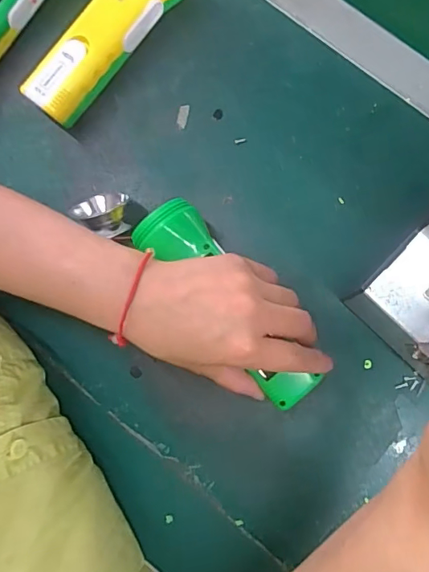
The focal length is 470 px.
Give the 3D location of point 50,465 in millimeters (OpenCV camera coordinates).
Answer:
(-92, 102, 289)

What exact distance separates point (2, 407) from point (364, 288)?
0.220 m

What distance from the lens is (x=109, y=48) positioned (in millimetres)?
356

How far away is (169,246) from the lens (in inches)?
13.02

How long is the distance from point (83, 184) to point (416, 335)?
0.274 metres

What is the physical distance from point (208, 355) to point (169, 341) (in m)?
0.025

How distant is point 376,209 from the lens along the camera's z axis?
0.351 m

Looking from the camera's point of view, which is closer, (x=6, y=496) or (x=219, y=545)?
(x=6, y=496)

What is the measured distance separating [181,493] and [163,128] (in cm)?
28.0

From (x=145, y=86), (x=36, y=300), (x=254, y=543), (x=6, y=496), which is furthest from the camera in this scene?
(x=145, y=86)

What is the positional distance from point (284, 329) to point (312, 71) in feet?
0.733

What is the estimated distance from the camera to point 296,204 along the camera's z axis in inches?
14.36

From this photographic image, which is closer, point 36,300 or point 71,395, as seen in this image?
point 36,300

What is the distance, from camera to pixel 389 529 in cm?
20.8

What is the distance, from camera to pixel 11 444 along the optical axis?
277mm

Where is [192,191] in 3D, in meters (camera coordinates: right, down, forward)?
(-0.015, -0.077, 0.373)

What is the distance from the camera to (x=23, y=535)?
25.1 cm

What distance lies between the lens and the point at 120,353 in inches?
14.56

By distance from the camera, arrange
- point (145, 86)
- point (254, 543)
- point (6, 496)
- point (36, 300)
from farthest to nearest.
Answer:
point (145, 86)
point (254, 543)
point (36, 300)
point (6, 496)

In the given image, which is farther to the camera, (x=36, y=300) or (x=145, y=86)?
(x=145, y=86)

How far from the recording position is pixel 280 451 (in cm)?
34.9

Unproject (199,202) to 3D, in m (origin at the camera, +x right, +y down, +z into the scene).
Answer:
(-0.010, -0.069, 0.372)
